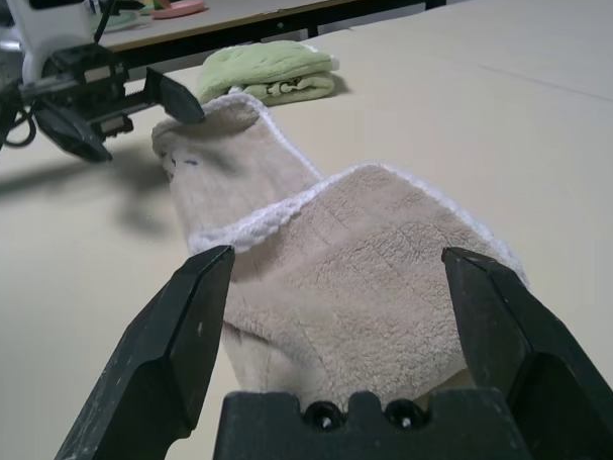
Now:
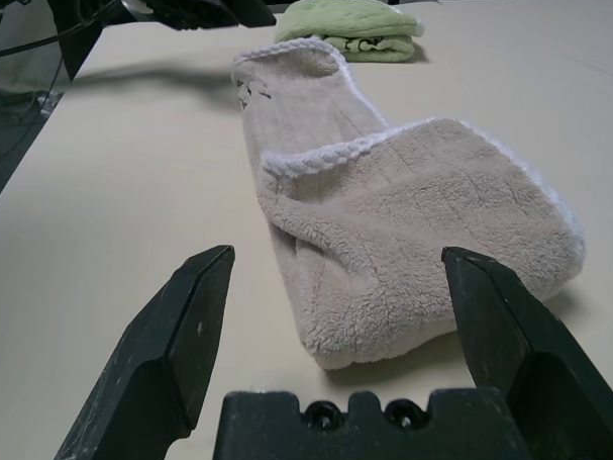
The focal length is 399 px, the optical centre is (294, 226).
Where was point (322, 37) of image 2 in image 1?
[242, 87]
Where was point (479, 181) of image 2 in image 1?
[410, 232]
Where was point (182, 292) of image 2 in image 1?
on the gripper
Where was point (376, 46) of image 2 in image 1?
[296, 86]
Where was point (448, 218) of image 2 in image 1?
[388, 278]
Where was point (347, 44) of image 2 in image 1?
[268, 89]
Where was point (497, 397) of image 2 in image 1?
on the gripper
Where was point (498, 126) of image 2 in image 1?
[426, 150]
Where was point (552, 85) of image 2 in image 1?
[469, 96]
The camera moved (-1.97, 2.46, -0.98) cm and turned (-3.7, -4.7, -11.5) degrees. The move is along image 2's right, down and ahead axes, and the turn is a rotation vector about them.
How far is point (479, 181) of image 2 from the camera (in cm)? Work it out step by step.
In image 1: (410, 232)
Lens distortion: small
With the camera's turn undone = (410, 232) rotated by (3.7, 4.7, 11.5) degrees = (445, 233)
Disparity in y = 233 − 181 = 52 px
Pixels from centre = 233 − 226 = 7 px
Depth = (focal length × move down − pixels from centre × move ahead) / disparity = (399 × 2.46 − 7 × (-0.98)) / 52 = (981.54 − (-6.86)) / 52 = 988.4 / 52 = 19.0 cm
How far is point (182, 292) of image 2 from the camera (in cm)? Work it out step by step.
In image 1: it moves with the camera, so can't triangulate
Estimated depth ≈ 9.5 cm
